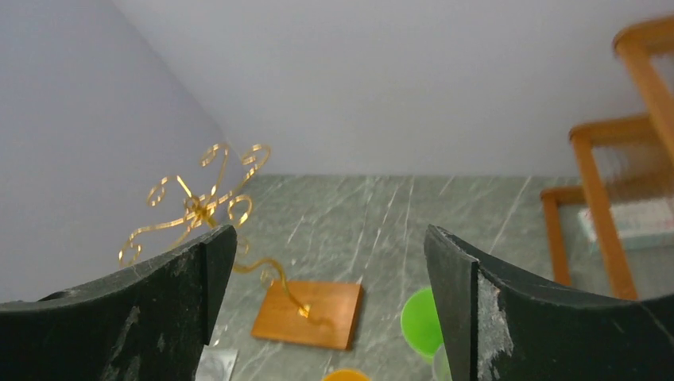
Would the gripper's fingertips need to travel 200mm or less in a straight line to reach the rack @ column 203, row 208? no
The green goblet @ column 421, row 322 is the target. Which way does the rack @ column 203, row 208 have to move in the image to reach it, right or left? right
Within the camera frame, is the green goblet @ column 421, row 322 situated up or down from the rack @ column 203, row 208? down
